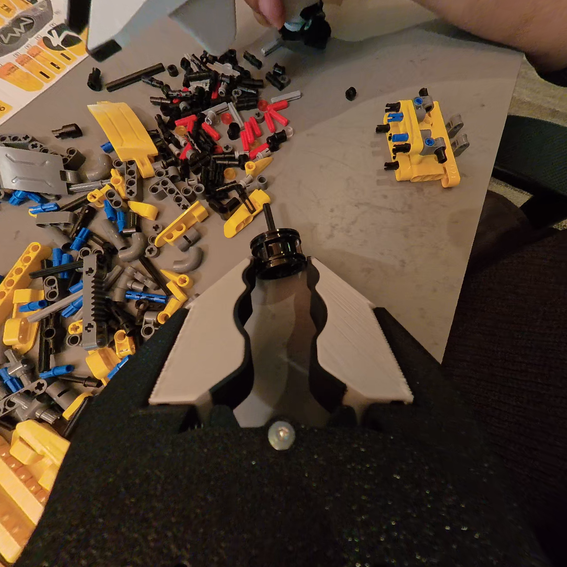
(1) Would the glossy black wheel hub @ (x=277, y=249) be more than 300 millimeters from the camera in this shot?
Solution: no
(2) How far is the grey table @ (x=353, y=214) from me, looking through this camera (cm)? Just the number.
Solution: 16.4
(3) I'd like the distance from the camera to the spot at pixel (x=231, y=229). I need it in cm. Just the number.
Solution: 15.7
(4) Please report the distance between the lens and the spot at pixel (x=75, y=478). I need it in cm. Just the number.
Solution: 4.9
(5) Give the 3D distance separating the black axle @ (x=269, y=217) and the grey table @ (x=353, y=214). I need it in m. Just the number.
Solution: 0.060
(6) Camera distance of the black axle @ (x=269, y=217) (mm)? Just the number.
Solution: 146
